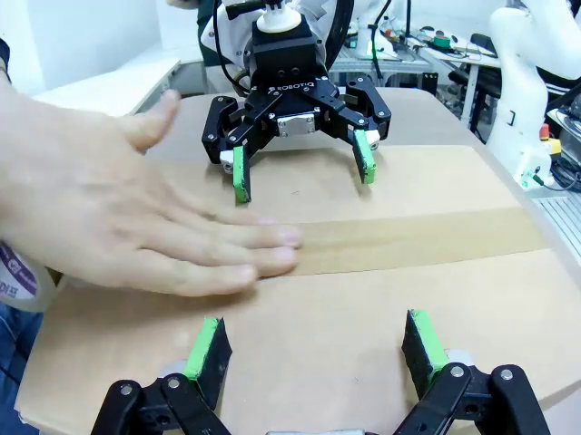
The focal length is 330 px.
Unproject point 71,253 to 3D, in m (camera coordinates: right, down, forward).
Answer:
(-0.094, 0.013, 0.119)

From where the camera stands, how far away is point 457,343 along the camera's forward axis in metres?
0.135

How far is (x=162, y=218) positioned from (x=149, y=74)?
959mm

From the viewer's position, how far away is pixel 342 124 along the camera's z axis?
0.819ft

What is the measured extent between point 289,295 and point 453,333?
0.085m

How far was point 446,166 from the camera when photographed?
26.4 cm

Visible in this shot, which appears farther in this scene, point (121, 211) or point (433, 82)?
point (433, 82)

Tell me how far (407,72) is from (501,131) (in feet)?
3.431

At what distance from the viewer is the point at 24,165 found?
0.344ft

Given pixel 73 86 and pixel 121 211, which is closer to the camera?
pixel 121 211

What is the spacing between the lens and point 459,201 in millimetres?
218

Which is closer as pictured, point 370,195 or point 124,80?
point 370,195

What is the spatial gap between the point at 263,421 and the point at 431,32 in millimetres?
2444

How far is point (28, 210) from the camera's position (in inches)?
4.18

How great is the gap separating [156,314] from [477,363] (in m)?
0.160

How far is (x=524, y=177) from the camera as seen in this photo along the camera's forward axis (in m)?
0.611

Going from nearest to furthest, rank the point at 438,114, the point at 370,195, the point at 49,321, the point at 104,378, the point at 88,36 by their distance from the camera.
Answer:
the point at 104,378 < the point at 49,321 < the point at 370,195 < the point at 438,114 < the point at 88,36

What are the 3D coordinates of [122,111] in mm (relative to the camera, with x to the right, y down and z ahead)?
(-400, -266, 683)

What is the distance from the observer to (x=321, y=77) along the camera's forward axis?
0.266 m

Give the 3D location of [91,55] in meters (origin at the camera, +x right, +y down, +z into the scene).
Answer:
(-1.104, -0.927, 1.425)

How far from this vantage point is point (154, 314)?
0.157 m

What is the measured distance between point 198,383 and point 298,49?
237mm

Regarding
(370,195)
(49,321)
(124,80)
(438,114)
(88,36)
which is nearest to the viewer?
(49,321)
